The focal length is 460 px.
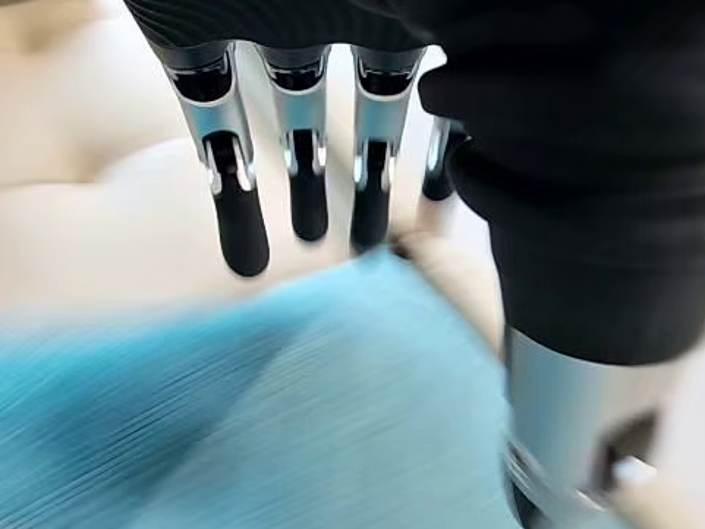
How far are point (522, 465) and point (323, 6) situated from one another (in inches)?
3.79

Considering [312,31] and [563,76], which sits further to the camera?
[312,31]

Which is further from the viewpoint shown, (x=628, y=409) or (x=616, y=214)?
(x=628, y=409)

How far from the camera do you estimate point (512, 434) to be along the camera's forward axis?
0.093m

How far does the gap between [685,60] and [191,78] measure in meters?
0.111

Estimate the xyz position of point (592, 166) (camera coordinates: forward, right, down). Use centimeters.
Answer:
(4.9, 2.5, -1.0)

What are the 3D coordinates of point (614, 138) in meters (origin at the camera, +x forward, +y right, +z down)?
(0.047, 0.026, -0.012)

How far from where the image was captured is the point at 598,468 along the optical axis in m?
0.086

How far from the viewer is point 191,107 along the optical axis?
13.2cm

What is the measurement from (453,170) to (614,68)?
0.025 metres

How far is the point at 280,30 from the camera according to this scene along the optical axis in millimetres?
85

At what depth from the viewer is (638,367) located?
6.5cm

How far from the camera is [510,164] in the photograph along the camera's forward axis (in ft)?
0.188

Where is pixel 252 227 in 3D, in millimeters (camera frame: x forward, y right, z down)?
(166, -36, -13)

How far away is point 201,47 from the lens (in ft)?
0.325

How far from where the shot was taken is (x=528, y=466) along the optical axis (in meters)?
0.095

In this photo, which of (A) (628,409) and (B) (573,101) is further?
(A) (628,409)

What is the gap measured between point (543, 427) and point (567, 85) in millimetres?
60

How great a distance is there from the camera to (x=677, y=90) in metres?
0.043

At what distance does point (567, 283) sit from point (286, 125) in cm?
12.5

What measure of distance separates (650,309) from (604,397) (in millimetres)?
19
